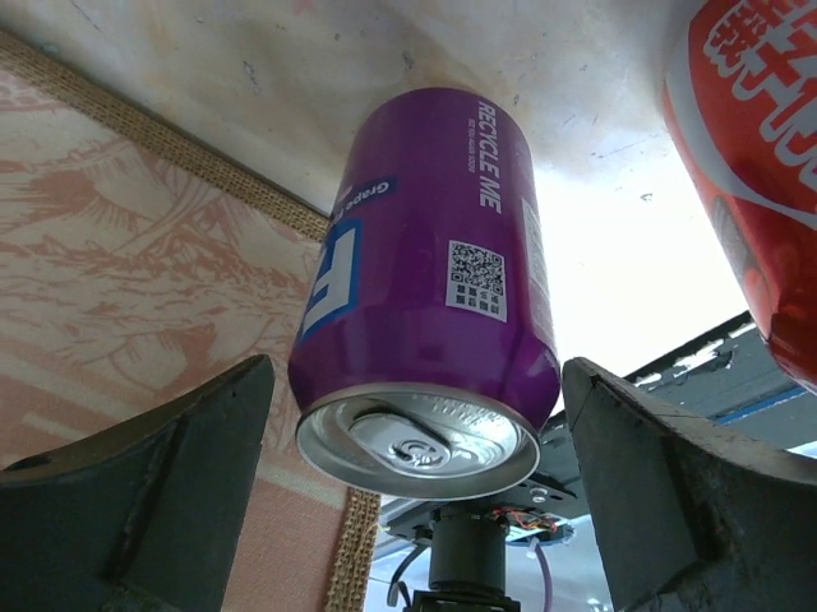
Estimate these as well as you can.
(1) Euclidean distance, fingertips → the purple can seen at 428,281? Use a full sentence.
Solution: The purple can seen at 428,281 lies roughly 4.8 centimeters from the fingertips.
